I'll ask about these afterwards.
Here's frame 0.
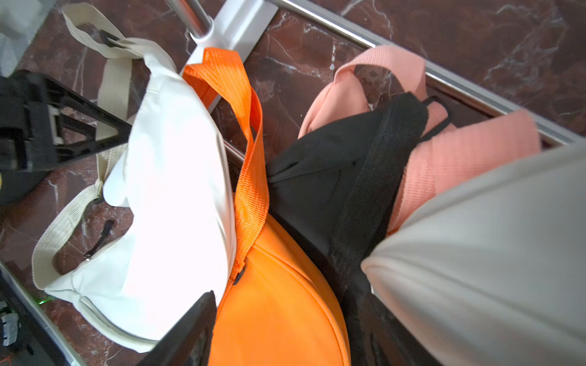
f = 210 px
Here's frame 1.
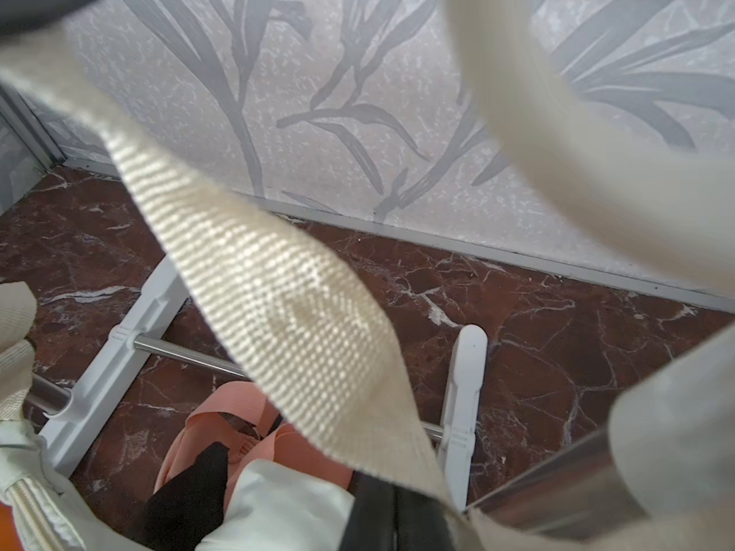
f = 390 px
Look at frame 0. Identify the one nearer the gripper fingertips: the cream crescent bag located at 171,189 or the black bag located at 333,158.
the black bag

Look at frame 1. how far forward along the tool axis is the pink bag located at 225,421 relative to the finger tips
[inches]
roughly 7.7 inches

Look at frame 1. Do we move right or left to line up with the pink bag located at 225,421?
left

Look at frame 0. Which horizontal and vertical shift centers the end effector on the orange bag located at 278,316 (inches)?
0.3 inches left, 3.3 inches down

